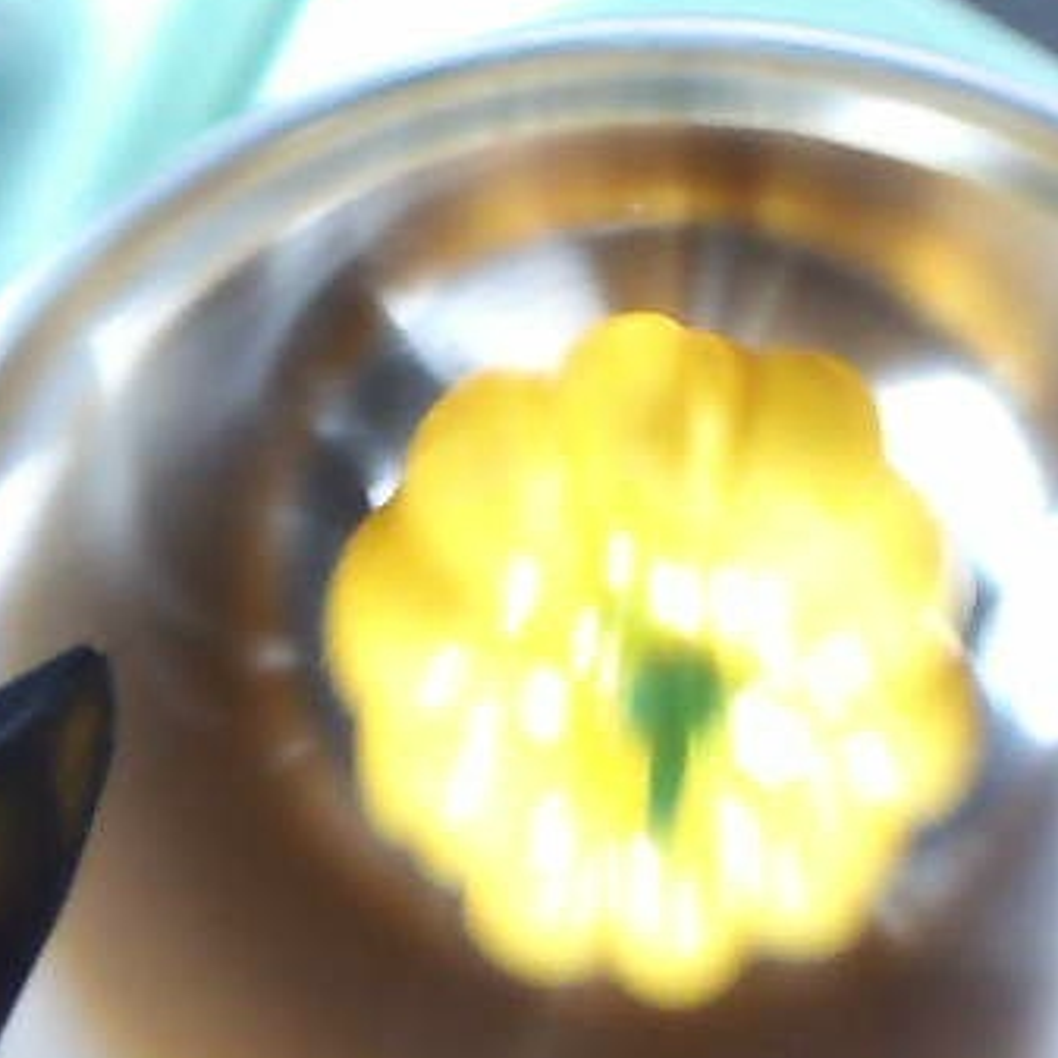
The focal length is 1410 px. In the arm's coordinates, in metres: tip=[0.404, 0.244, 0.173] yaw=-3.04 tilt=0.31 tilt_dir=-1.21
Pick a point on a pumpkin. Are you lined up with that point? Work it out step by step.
Pumpkin: pixel (657, 685)
Going straight down, the gripper lands at: (664, 603)
Offset right in the image ≈ 0.000 m
Offset up in the image ≈ -0.009 m
Image right, in the arm's axes = (cos(yaw), sin(yaw)) = (cos(-3.04), sin(-3.04)) = (-0.995, -0.101)
Image up, in the arm's axes = (-sin(yaw), cos(yaw)) = (0.101, -0.995)
Move = offset right × image right + offset up × image up = 0.000 × (-0.995, -0.101) + (-0.009) × (0.101, -0.995) = (-0.001, 0.009) m
Goal = tip + move = (0.404, 0.244) + (-0.001, 0.009) = (0.403, 0.253) m
Length of the move = √((-0.001)² + 0.009²) = 0.009 m
Lined up (within 0.02 m)? 0.009 < 0.02, so yes
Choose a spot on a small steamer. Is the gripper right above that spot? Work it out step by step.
Small steamer: pixel (167, 415)
Going straight down, the gripper lands at: (664, 603)
Offset right in the image ≈ -0.064 m
Offset up in the image ≈ 0.017 m
Image right, in the arm's axes = (cos(yaw), sin(yaw)) = (cos(-3.04), sin(-3.04)) = (-0.995, -0.101)
Image up, in the arm's axes = (-sin(yaw), cos(yaw)) = (0.101, -0.995)
Move = offset right × image right + offset up × image up = -0.064 × (-0.995, -0.101) + 0.017 × (0.101, -0.995) = (0.065, -0.010) m
Goal = tip + move = (0.404, 0.244) + (0.065, -0.010) = (0.469, 0.234) m
Length of the move = √(0.065² + (-0.010)²) = 0.066 m
Lined up (within 0.02 m)? 0.066 ≥ 0.02, so no
